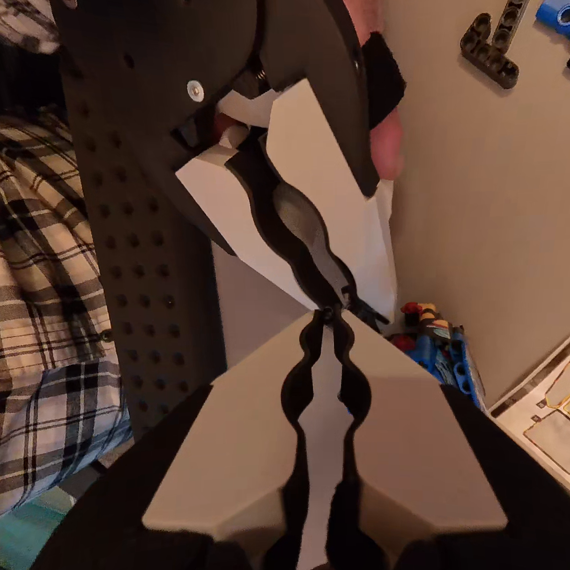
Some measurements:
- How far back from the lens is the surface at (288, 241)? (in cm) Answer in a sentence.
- From the lens, the surface at (288, 241) is about 17.0 centimetres away.
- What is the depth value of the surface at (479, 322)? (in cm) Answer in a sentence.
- The depth of the surface at (479, 322) is 19.4 centimetres.
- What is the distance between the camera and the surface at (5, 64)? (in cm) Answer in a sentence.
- Measured from the camera, the surface at (5, 64) is 50.2 centimetres away.
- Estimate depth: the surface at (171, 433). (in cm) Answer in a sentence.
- The estimated depth of the surface at (171, 433) from the camera is 7.9 centimetres.
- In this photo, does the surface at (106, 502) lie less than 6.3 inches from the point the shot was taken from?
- yes
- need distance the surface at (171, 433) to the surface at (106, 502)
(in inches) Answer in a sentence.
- The vector from the surface at (171, 433) to the surface at (106, 502) has a length of 0.7 inches.
